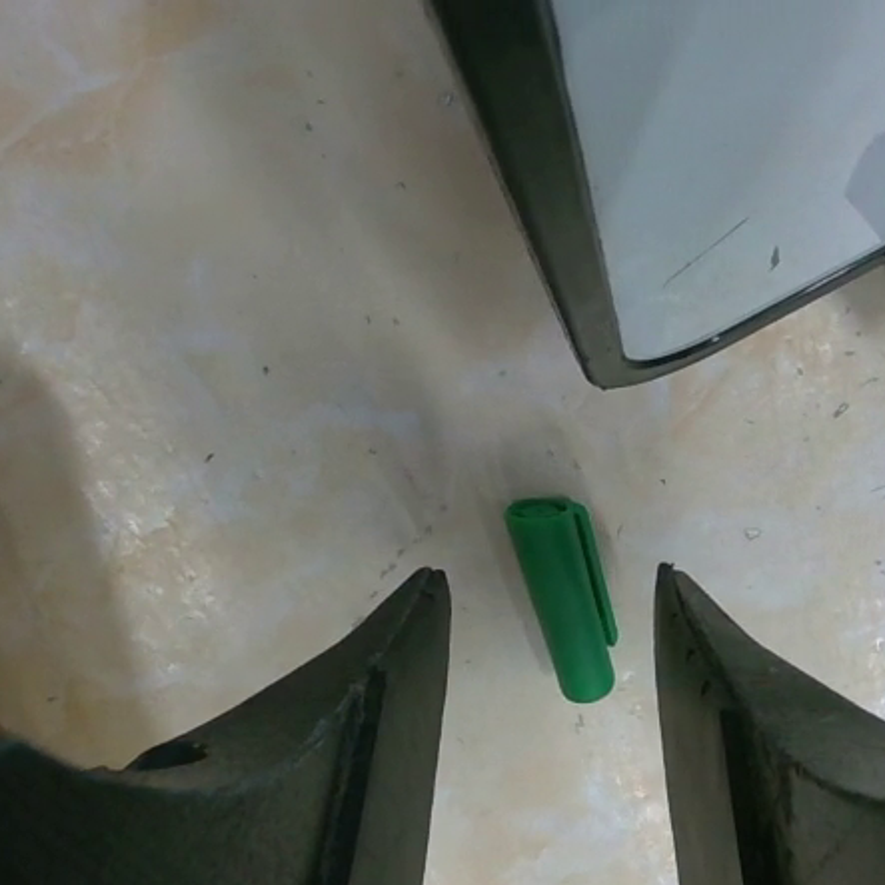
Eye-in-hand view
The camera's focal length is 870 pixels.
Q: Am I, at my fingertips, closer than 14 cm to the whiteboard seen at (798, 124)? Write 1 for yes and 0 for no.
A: 1
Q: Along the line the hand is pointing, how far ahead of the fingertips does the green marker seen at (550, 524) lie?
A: About 1.0 cm
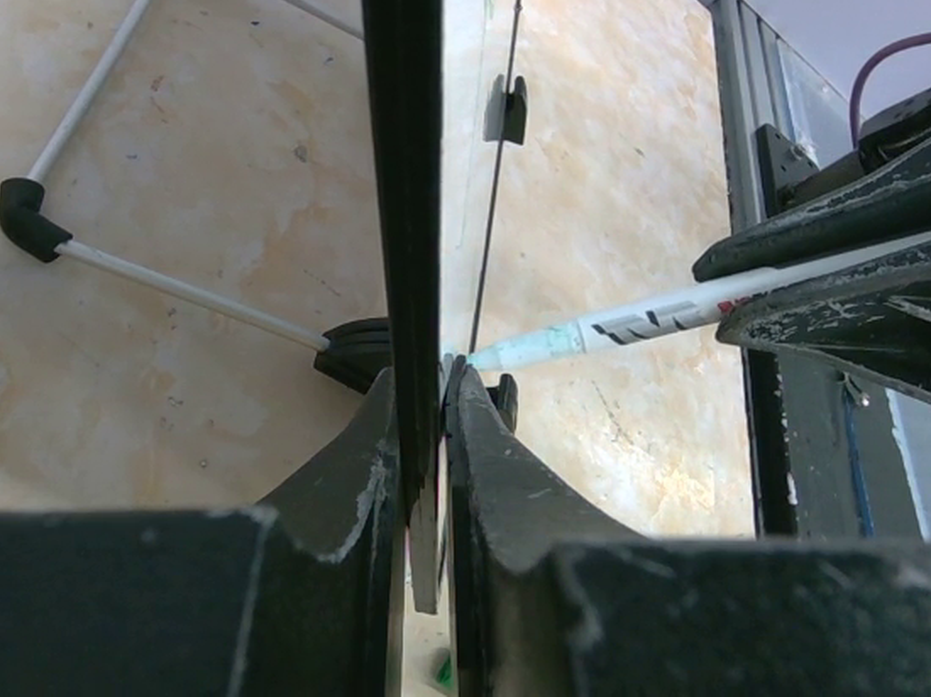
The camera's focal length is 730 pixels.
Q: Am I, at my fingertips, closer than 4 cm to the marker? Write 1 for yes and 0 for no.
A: 0
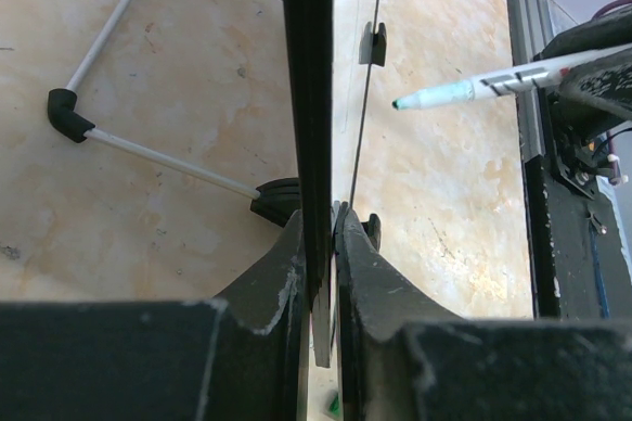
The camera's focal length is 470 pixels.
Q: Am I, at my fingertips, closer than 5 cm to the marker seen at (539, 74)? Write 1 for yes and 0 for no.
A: 0
